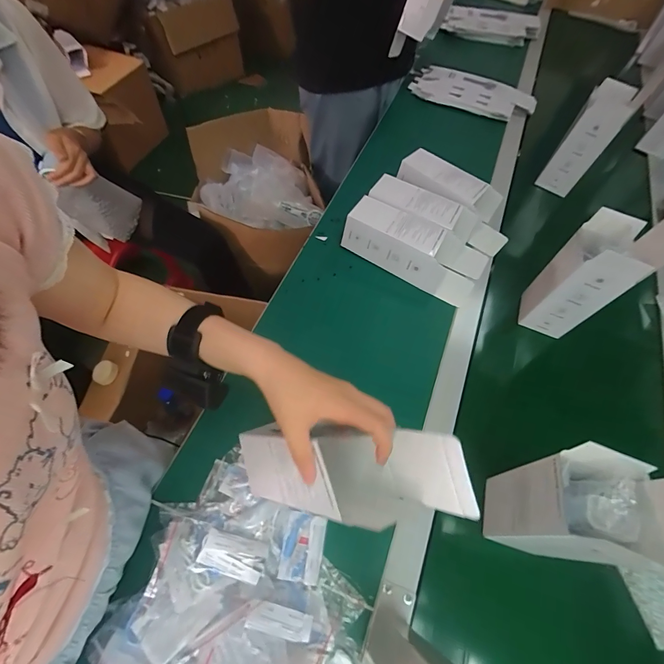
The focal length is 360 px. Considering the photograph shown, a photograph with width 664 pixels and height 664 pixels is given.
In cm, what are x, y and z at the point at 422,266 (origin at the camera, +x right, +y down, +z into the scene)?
(15.3, -11.1, 60.8)

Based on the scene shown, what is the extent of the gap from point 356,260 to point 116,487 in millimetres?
493

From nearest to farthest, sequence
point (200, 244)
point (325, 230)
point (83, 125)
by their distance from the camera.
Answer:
1. point (325, 230)
2. point (83, 125)
3. point (200, 244)

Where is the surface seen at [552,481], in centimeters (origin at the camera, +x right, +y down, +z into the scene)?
(21.9, 14.8, 35.4)

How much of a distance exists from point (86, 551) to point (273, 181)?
45.73 inches

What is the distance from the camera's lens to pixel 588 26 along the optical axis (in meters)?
1.47

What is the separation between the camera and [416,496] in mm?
320

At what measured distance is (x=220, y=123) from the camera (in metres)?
1.27

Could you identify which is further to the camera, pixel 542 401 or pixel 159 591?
pixel 542 401

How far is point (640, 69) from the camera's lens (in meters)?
1.24

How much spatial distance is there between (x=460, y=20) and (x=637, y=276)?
3.782 feet

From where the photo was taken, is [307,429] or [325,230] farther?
[325,230]

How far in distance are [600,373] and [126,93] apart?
2.08m

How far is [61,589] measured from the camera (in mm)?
273

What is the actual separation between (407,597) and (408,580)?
0.02 meters

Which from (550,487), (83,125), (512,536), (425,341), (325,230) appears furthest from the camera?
(83,125)

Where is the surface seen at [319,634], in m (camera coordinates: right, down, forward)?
(-0.014, 0.321, 0.380)

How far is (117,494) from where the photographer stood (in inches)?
14.78

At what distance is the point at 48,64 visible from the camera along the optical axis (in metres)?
0.72

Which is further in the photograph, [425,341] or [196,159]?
[196,159]

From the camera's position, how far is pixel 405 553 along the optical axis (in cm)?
43.1

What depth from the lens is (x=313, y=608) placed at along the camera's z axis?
0.39 m

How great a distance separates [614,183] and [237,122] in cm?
122.0
